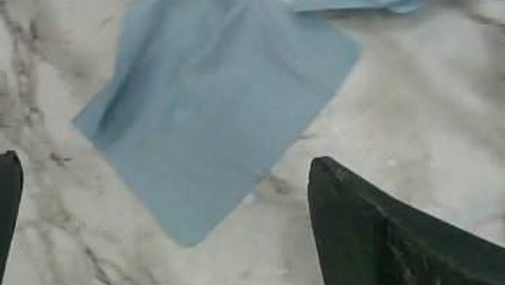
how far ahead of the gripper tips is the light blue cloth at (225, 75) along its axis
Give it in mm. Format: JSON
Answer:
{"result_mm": 123}
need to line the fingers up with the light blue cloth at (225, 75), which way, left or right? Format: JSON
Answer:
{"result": "right"}
